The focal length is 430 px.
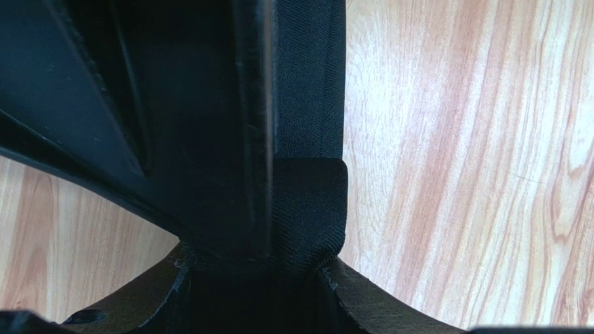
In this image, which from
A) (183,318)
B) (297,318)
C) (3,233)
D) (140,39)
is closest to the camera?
(140,39)

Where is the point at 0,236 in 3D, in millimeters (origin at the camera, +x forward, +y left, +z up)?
(146, 110, -26)

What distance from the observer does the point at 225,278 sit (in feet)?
0.380

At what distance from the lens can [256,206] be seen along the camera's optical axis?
8.6 cm

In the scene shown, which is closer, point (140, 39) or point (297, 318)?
point (140, 39)

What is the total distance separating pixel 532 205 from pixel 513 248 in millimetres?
17

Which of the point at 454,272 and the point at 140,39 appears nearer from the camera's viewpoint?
the point at 140,39

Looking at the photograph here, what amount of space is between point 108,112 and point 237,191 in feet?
0.093

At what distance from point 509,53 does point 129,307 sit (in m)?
0.153

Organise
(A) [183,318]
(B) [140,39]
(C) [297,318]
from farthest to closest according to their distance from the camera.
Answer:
(C) [297,318] → (A) [183,318] → (B) [140,39]

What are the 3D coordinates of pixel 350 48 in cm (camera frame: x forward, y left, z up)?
(15.7, -1.9, 4.3)

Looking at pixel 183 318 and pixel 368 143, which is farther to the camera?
pixel 368 143

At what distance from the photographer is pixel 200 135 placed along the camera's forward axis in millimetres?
74

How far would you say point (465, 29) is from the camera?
0.160 metres

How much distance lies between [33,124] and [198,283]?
0.058 metres

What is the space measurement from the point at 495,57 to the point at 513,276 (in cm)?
8.1

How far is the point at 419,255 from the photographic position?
0.160 meters

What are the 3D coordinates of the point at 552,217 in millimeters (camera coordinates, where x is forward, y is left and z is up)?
(165, -93, -19)

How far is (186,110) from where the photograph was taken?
0.070 metres

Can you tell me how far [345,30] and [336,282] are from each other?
0.097 meters

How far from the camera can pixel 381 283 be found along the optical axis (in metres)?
0.159

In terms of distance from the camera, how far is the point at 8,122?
0.226 ft

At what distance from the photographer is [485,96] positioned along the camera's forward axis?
0.161m
